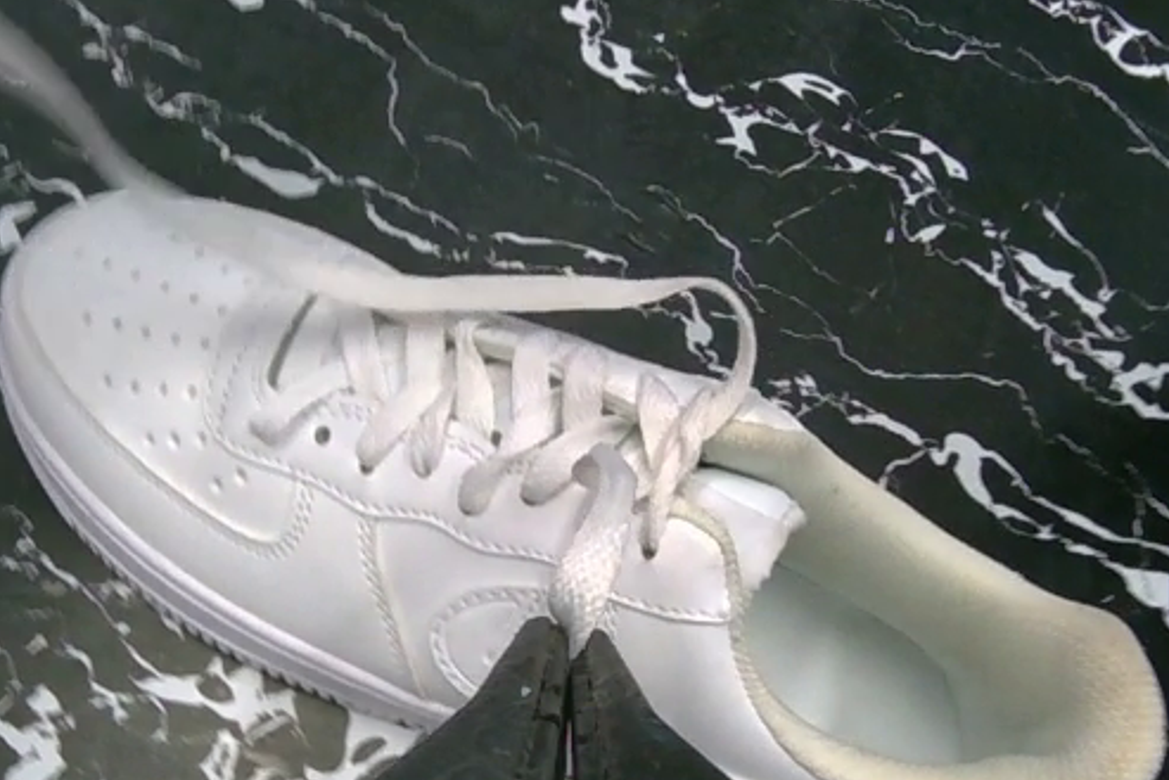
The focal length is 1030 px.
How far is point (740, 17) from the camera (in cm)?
37.9
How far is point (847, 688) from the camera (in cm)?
26.9
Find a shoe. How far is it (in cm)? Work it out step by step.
Position in the image: (375, 475)
Opposite edges: (3, 282), (1162, 747)
Size in the image = √((1162 − 3)² + (747 − 282)²) = 1249 px
Physical size ≈ 27.2 cm
Distance = focal length × physical size / size in the image = 1030 × 27.2 / 1249 = 22.4 cm
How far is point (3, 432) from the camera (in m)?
0.277
